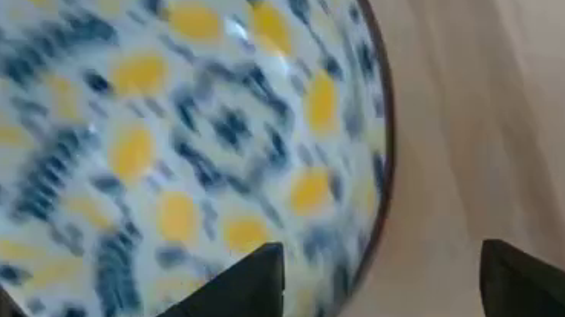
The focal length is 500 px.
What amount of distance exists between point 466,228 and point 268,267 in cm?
7.4

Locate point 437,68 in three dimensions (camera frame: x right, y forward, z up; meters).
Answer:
(0.046, 0.141, 0.027)

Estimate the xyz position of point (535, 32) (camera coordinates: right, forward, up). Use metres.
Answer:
(0.069, 0.127, 0.034)

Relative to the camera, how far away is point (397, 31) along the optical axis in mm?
147

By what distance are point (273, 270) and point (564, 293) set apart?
49mm

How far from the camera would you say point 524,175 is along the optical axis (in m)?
0.129

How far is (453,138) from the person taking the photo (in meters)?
0.139

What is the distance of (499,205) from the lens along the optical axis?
132 mm

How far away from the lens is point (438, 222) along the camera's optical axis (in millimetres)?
141

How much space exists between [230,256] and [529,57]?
114 mm

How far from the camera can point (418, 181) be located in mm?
144

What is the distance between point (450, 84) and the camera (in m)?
0.139

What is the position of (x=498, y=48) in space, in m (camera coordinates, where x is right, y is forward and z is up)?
(0.060, 0.132, 0.031)

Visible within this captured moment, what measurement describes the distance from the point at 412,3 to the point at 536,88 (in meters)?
0.044

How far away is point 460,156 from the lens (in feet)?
0.452

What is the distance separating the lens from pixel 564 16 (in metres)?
0.123
